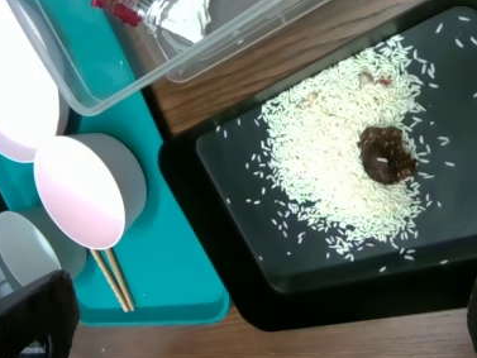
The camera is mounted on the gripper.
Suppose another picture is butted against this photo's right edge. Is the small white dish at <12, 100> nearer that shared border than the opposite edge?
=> No.
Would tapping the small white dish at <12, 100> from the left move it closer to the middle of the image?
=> Yes.
